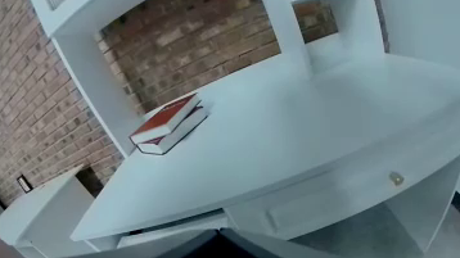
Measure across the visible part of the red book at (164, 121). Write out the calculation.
Actual size ≈ 25.2 cm
Edge pixels: (138, 144), (196, 95)
Apparent size = √((196 − 138)² + (144 − 95)²) = 76 px
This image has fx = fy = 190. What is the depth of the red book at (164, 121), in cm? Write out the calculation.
Depth = focal length × actual size ÷ apparent size = 190 × 25.2 ÷ 76 = 63.0 cm
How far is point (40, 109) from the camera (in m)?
0.883
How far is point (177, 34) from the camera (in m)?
0.756
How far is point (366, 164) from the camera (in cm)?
26.8
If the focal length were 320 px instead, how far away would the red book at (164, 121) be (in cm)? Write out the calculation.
Depth = focal length × actual size ÷ apparent size = 320 × 25.2 ÷ 76 = 106.1 cm
